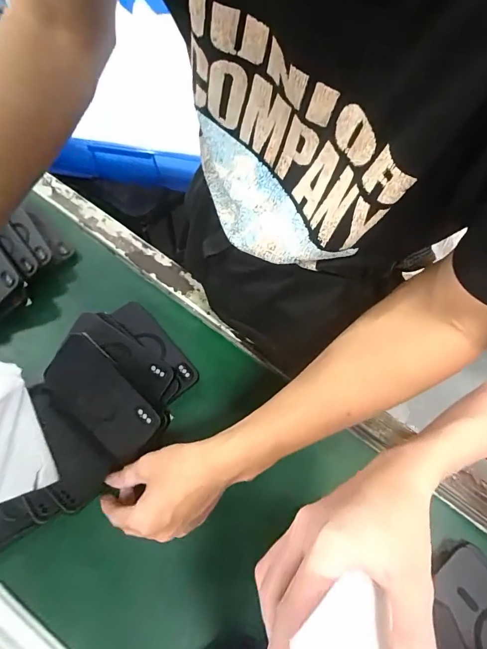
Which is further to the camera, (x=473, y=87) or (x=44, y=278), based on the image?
(x=44, y=278)

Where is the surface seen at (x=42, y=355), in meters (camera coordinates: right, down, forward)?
(-0.266, 0.041, 0.494)

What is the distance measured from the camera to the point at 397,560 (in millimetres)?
222

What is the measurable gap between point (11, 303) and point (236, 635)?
44.8 centimetres

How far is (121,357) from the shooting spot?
0.427m

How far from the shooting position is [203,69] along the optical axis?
242mm

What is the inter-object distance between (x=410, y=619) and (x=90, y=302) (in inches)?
19.43

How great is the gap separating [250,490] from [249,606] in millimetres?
101

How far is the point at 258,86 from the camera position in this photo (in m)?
0.238

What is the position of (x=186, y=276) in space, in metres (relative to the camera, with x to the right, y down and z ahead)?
(-0.081, -0.068, 0.531)

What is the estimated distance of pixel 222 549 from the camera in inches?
14.59

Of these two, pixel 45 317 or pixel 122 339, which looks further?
pixel 45 317

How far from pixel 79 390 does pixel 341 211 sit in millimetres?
333

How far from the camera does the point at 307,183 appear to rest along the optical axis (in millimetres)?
253

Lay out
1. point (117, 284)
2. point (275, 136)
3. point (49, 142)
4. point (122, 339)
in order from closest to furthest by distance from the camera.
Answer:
point (275, 136)
point (49, 142)
point (122, 339)
point (117, 284)

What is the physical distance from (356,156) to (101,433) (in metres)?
0.355

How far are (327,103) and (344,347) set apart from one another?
16.8cm

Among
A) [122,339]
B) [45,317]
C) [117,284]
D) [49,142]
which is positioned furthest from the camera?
[117,284]

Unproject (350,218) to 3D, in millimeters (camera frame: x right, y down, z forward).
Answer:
(63, -63, 222)

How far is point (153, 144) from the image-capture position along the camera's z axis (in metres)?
0.612

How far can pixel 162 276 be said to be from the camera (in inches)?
20.96

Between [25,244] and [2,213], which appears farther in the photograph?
[25,244]

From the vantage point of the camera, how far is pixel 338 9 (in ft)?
0.559
